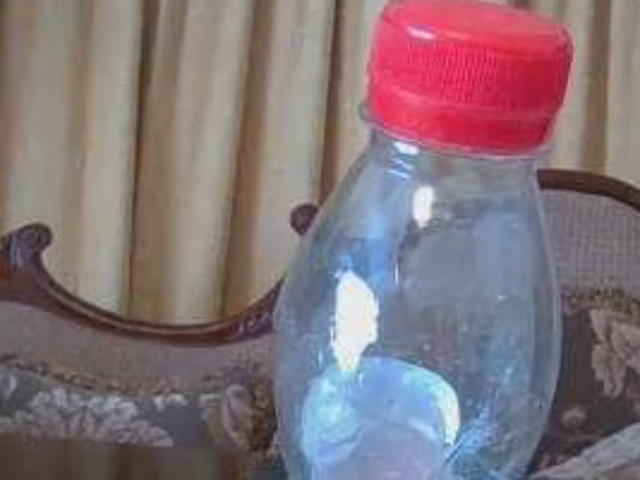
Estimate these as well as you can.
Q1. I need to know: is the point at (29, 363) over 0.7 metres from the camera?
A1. yes

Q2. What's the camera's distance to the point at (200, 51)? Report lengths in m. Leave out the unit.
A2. 2.40

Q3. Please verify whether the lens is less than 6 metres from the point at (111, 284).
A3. yes

